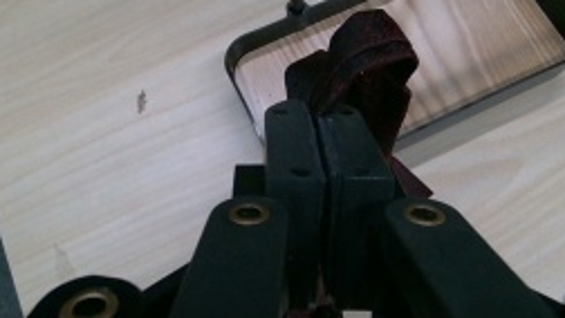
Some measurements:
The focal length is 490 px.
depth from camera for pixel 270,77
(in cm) 30.6 centimetres.
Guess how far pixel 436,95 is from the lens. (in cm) 29.6 centimetres.
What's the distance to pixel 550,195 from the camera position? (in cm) 28.3 centimetres.
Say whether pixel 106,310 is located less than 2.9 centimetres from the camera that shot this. No.
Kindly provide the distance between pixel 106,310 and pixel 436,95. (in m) 0.268 metres.
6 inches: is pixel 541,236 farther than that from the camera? Yes.
